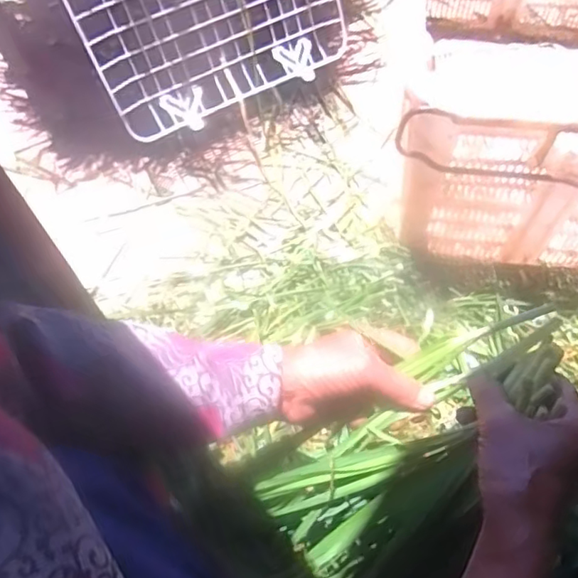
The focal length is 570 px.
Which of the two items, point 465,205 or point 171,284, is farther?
point 171,284

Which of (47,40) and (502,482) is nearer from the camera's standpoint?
(502,482)

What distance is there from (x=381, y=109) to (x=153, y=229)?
529mm

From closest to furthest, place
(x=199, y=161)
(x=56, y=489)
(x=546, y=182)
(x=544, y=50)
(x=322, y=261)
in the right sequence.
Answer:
(x=56, y=489) → (x=546, y=182) → (x=322, y=261) → (x=199, y=161) → (x=544, y=50)

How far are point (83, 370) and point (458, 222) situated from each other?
0.686 meters

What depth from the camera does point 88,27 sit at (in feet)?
3.035

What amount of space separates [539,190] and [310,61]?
50.9 cm

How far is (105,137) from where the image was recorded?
3.886 ft

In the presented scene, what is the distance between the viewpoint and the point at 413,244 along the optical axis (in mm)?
986

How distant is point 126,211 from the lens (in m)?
1.101

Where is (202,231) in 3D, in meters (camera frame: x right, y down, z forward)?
(-0.153, -0.098, 1.057)

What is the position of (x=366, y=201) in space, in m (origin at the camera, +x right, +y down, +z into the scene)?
(0.149, -0.158, 1.089)

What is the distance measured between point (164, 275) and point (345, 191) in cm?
37.2

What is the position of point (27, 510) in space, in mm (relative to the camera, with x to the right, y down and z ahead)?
(-99, 85, 212)

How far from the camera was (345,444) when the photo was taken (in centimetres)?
43.7

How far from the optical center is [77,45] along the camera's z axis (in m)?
1.299

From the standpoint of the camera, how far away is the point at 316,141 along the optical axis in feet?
3.820

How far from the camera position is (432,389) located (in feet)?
1.373

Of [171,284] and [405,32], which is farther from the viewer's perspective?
[405,32]

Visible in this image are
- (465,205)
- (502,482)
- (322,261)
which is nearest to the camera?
(502,482)

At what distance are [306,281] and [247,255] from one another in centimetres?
12.9

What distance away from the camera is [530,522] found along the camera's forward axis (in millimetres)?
302

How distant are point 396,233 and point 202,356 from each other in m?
0.694
